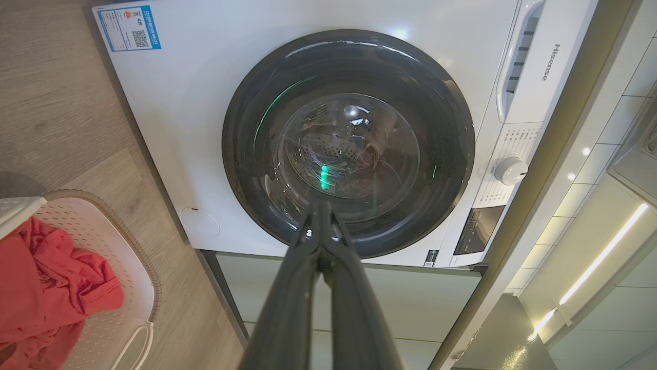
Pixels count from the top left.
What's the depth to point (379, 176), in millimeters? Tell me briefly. Relative to the camera, point (379, 176) sits at a depth of 530 mm.
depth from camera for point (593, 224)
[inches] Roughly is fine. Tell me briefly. Point (593, 224) sits 37 in from the camera.
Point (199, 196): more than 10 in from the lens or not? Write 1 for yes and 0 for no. 1
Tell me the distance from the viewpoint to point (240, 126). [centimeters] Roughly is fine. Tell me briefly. The distance from the camera to point (240, 126) is 46 cm.
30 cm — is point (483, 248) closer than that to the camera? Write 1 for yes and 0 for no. 0
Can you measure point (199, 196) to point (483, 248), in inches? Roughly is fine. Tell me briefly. The estimated distance from point (483, 248) to point (199, 196) is 28 in.
